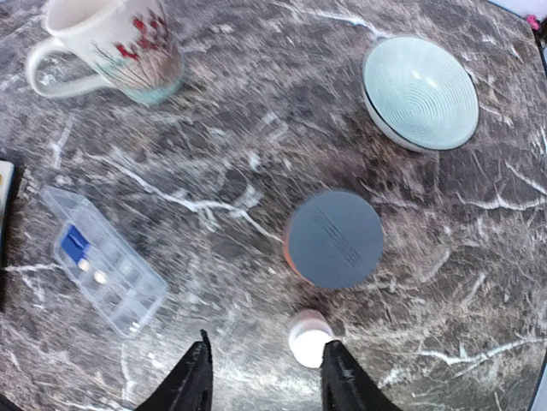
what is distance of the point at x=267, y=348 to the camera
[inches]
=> Around 9.5 inches
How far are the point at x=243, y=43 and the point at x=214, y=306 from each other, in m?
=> Around 0.269 meters
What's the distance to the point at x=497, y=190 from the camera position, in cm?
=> Around 24.7 centimeters
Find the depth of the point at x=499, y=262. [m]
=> Around 0.236 meters
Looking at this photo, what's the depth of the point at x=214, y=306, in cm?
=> Around 25.0 centimeters
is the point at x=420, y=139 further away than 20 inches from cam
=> No
